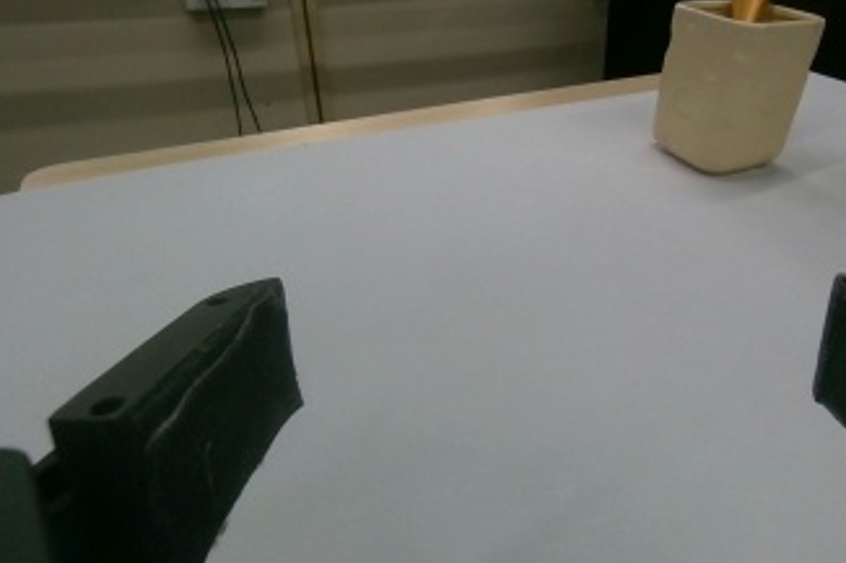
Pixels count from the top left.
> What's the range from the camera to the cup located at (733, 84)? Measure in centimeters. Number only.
37.8
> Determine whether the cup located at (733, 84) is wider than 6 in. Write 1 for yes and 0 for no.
0
